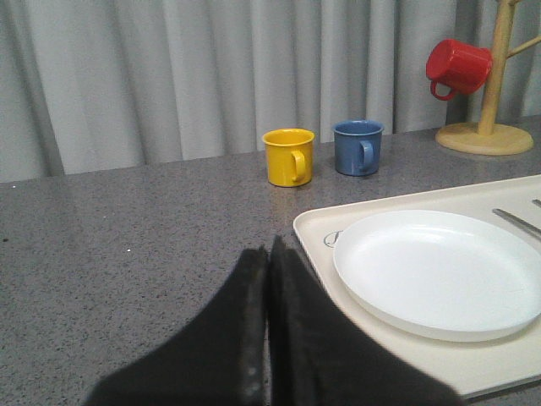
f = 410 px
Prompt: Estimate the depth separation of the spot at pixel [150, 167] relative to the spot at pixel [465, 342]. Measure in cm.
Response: 41.8

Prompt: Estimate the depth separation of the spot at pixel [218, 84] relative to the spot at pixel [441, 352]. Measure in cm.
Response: 41.7

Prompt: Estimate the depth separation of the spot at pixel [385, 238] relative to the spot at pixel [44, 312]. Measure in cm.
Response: 7.2

